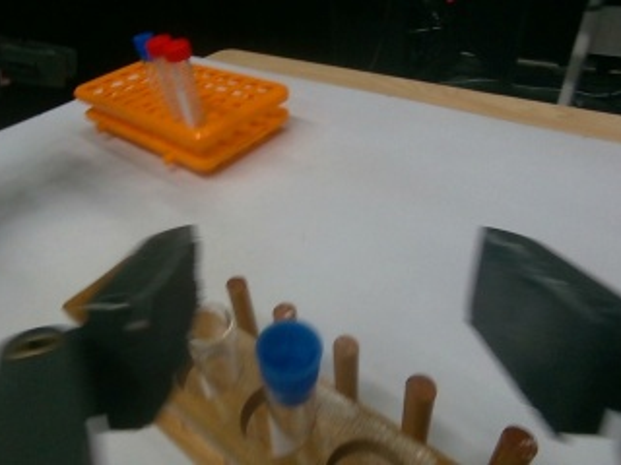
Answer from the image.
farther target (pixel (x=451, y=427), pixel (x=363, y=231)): Pixel (x=363, y=231).
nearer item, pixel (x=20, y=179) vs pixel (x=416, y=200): Pixel (x=416, y=200).
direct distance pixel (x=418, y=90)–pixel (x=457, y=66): 175.1cm.
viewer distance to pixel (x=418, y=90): 53.8cm.
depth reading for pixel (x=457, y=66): 207.0cm.
